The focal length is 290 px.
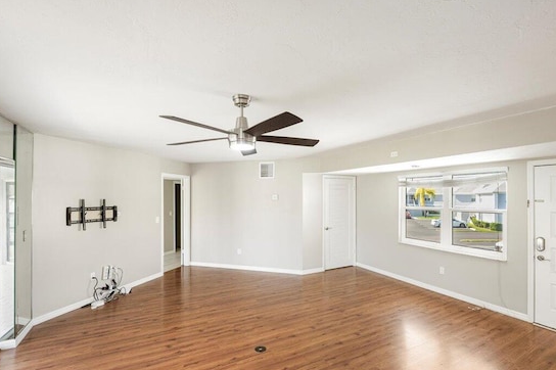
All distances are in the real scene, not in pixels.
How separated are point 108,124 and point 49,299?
8.39ft

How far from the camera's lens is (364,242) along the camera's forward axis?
20.9 feet

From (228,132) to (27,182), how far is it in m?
3.01

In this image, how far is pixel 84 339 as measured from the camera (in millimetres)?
3399

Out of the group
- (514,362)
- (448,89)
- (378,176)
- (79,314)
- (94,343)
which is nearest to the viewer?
(448,89)

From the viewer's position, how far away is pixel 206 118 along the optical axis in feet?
9.75

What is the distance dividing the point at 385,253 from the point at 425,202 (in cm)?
139

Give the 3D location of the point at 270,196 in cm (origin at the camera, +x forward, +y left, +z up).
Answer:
(628, 15, -26)

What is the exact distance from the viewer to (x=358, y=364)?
8.91ft

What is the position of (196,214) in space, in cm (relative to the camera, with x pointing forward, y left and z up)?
(683, 186, -68)

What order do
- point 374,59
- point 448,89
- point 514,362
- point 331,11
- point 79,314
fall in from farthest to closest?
point 79,314 → point 514,362 → point 448,89 → point 374,59 → point 331,11

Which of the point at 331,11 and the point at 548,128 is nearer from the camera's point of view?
the point at 331,11

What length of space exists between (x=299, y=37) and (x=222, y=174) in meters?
5.33

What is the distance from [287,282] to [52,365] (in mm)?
3477

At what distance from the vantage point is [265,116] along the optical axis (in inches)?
112

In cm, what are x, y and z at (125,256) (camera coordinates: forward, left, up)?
(516, 262, -123)

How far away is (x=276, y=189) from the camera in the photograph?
6228 mm

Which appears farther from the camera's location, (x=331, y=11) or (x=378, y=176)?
(x=378, y=176)

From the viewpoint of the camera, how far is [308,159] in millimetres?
5991

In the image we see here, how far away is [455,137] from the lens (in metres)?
3.31

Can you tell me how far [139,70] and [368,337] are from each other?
341cm

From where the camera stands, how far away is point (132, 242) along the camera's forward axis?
5.33 meters

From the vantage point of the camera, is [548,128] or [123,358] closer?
[548,128]
